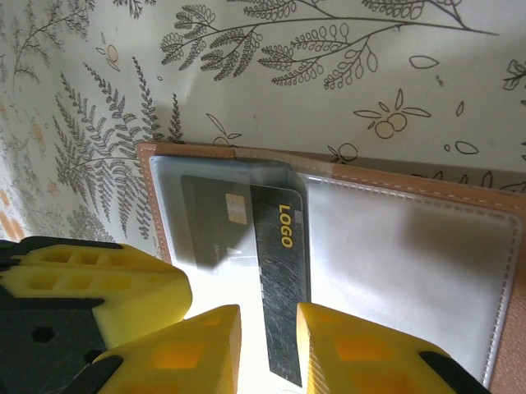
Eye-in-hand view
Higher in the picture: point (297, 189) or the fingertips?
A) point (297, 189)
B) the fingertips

A

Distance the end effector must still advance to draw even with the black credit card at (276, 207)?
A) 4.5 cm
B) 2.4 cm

B

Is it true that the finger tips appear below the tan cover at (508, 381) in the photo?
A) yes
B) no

B

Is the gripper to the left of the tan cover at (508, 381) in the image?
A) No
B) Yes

B

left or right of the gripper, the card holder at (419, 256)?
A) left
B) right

B

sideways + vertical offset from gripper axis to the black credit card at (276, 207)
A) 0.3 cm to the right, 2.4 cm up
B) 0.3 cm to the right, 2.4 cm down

A

